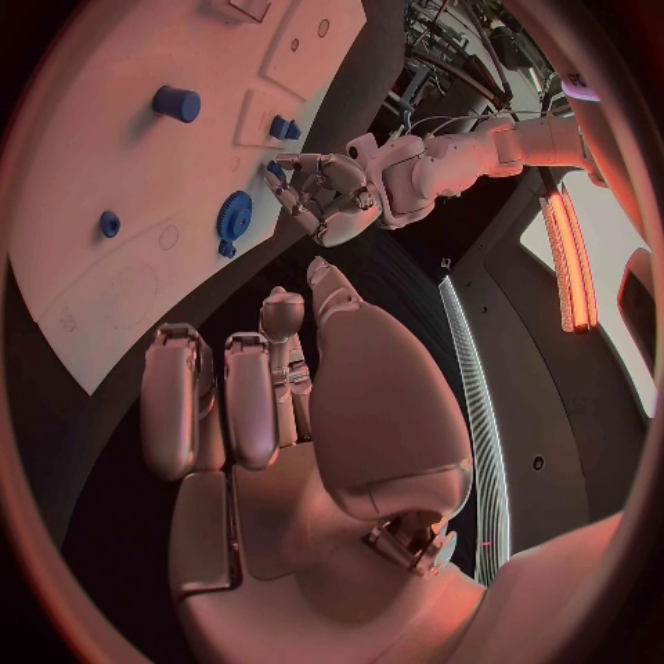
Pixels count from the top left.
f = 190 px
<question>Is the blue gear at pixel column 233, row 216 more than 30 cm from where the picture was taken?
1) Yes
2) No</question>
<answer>2) No</answer>
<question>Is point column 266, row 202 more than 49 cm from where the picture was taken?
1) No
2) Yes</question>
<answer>1) No</answer>
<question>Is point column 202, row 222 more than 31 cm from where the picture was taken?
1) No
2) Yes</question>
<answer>1) No</answer>
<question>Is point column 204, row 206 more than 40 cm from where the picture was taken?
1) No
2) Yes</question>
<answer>1) No</answer>
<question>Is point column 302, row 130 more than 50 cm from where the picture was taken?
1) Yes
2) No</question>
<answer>2) No</answer>
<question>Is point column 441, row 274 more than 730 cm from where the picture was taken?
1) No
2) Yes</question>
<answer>1) No</answer>
